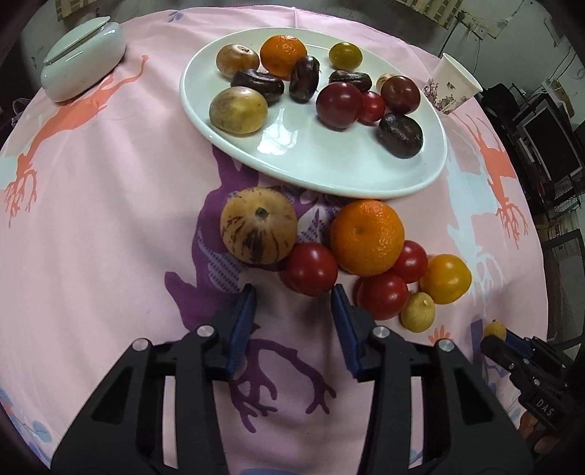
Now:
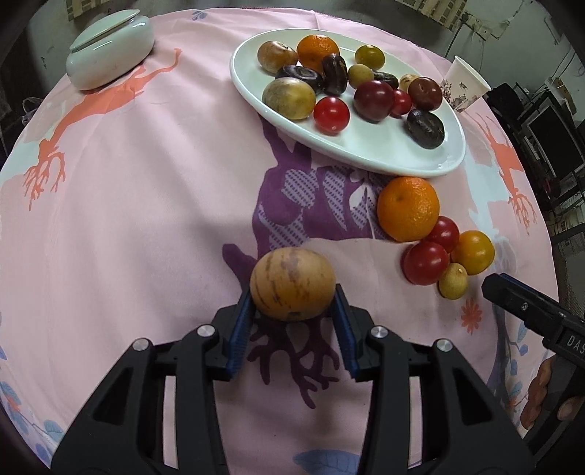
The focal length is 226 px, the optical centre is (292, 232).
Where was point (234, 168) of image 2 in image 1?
[178, 191]
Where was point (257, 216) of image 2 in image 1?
[196, 243]
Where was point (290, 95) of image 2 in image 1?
[234, 108]
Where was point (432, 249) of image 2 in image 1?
[390, 283]
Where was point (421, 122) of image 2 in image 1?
[393, 128]
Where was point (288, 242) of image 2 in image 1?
[226, 271]
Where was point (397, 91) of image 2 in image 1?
[370, 94]
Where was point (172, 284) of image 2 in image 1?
[121, 307]
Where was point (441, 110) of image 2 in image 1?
[420, 112]
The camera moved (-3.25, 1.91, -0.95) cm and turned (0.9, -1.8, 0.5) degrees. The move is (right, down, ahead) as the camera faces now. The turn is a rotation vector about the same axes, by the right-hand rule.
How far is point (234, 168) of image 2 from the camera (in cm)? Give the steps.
Match in image 1: (178, 191)
Lens distortion: too large to triangulate
Estimated depth: about 14.7 cm
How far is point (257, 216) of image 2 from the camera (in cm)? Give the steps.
Match in image 1: (196, 243)
Lens distortion: too large to triangulate
Estimated depth: about 13.8 cm
